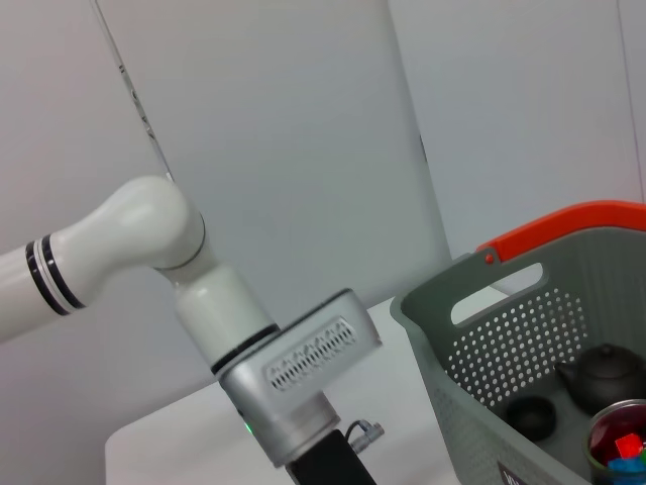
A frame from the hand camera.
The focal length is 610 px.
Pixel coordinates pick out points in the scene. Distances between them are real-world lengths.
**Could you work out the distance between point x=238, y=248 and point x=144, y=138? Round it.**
20 centimetres.

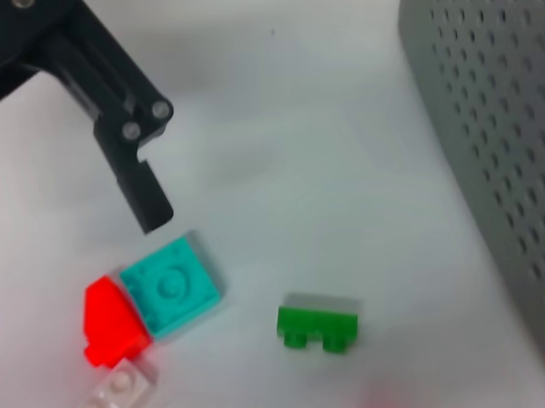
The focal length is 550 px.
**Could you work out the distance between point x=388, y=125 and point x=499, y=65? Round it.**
8 centimetres.

